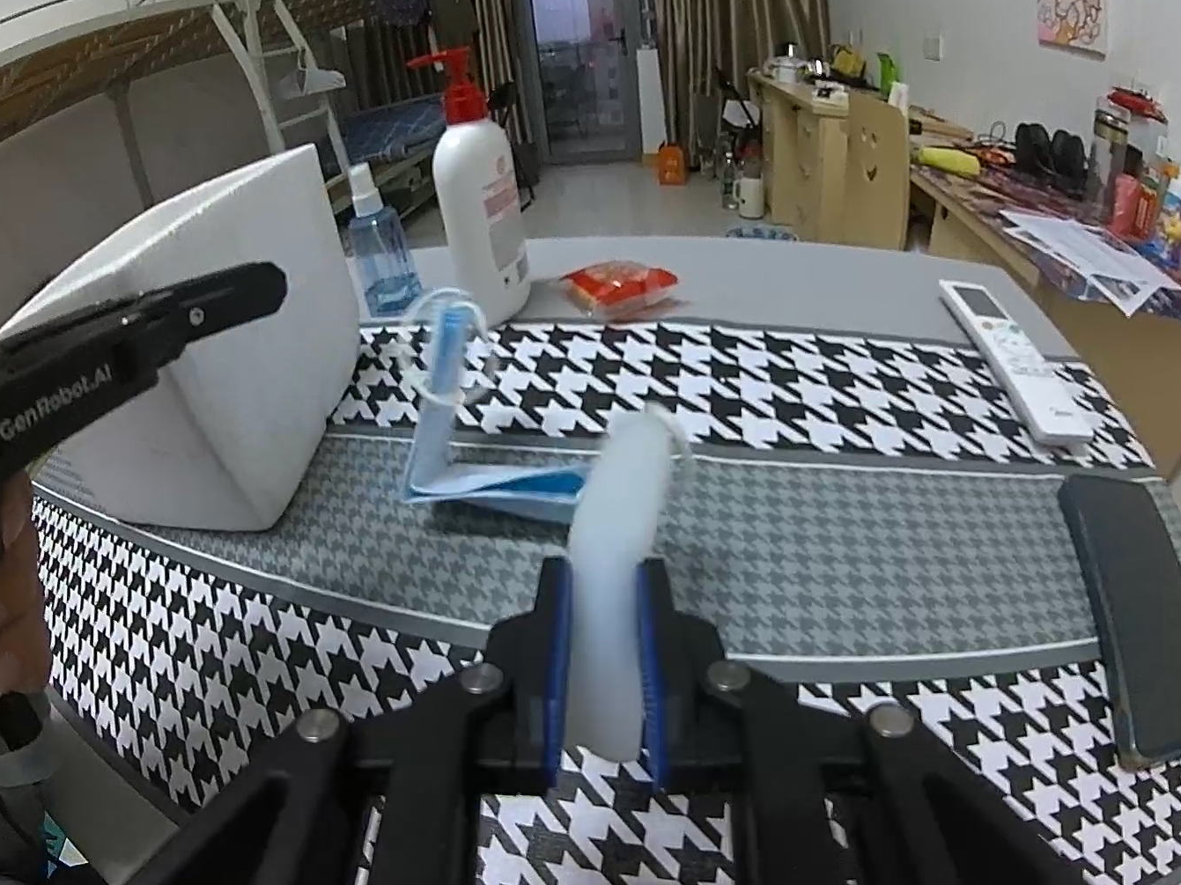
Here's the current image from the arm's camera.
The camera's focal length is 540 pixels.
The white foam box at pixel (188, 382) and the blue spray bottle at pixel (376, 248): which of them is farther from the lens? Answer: The blue spray bottle
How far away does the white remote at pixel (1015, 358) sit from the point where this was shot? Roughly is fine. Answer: 11 in
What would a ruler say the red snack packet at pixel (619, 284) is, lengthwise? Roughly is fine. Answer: 3 in
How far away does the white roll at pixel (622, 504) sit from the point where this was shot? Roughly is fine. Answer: 5 in
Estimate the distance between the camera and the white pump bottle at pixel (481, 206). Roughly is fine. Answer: 13 in
